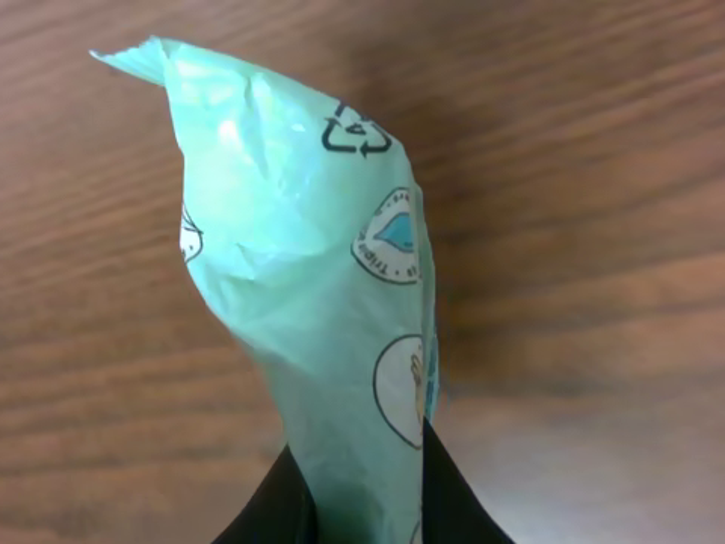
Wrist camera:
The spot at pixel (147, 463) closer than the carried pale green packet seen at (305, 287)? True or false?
False.
